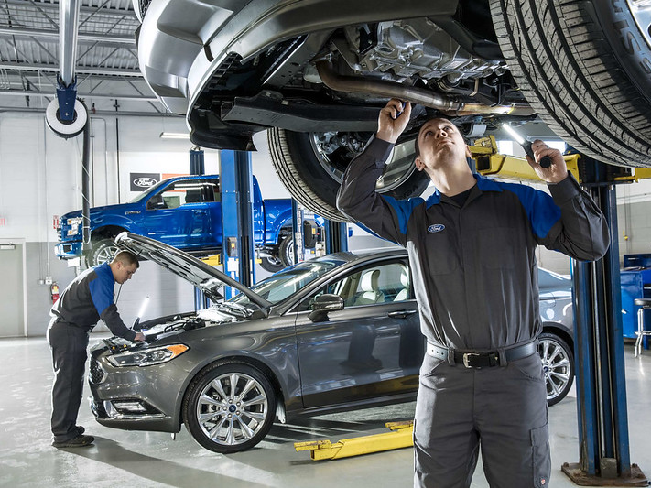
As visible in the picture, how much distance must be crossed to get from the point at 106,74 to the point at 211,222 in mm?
6000

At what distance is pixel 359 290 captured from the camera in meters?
4.24

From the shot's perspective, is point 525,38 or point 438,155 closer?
point 525,38

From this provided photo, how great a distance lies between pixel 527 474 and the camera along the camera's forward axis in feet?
5.63

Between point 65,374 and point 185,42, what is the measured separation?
10.4 feet

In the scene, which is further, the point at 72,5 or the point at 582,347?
the point at 72,5

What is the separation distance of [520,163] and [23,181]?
12.1 meters

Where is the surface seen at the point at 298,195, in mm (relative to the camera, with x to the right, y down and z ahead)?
(-135, -247, 2886)

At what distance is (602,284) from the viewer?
3.17 m

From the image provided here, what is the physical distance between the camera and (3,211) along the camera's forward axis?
12.9m

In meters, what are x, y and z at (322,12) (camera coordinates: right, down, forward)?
(-0.01, -0.58, 1.42)

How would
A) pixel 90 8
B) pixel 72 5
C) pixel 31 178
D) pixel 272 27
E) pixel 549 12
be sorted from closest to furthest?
pixel 549 12
pixel 272 27
pixel 72 5
pixel 90 8
pixel 31 178

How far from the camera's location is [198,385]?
377 cm

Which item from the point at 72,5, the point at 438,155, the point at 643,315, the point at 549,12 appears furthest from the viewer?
the point at 643,315

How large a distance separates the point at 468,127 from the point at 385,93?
0.90 metres

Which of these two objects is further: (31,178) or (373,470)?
(31,178)

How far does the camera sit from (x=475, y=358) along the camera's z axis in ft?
5.89

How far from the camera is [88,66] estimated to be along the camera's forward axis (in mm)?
12096

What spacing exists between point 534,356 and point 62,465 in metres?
3.28

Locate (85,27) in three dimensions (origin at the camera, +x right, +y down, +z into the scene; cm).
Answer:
(-435, -392, 1030)

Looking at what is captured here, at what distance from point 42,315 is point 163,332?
1022 cm

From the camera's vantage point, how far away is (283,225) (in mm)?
9177

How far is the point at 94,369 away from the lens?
3913 mm
